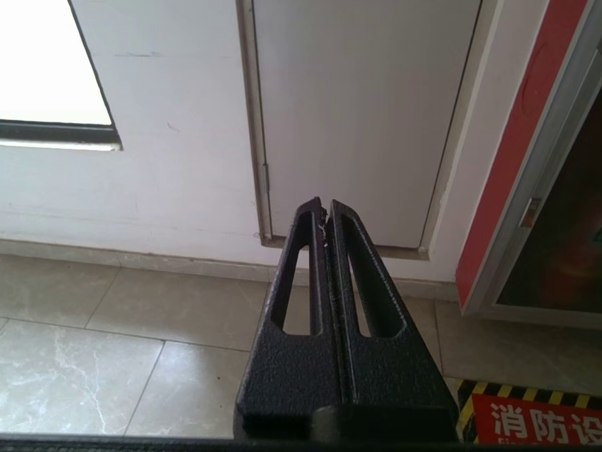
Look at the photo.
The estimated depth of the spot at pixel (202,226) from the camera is 1408 millimetres.
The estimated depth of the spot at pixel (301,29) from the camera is 968 millimetres.
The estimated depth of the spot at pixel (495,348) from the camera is 1299 millimetres.
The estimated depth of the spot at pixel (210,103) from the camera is 1091 millimetres.
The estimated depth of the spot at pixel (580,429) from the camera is 1121 millimetres.
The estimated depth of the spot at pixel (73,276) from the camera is 1577 millimetres.
